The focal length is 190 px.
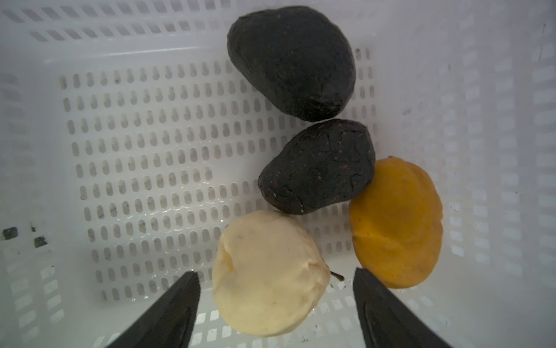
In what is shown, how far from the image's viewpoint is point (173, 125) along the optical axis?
160 mm

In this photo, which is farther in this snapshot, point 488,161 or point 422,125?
point 422,125

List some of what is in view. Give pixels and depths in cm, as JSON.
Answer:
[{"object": "cream fruit", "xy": [268, 280], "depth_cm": 10.5}]

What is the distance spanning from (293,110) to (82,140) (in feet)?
0.543

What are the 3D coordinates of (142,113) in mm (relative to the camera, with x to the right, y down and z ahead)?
(-106, -41, 156)

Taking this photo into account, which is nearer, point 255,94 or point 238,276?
point 238,276

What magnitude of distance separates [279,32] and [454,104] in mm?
133

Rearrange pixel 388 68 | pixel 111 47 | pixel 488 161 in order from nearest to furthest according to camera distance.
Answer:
pixel 488 161 < pixel 111 47 < pixel 388 68

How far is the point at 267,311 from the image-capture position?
0.353ft

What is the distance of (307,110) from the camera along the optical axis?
0.127 metres

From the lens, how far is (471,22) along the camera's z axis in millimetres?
127

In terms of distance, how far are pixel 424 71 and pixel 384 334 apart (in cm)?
17.0

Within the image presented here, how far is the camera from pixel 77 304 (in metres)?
0.157

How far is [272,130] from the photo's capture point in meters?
0.169

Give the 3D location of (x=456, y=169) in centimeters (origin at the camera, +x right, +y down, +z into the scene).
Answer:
(13.3, 0.1, 14.2)

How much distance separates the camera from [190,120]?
0.528ft

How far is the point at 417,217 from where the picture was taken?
119 millimetres

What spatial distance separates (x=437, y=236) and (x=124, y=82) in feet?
0.817
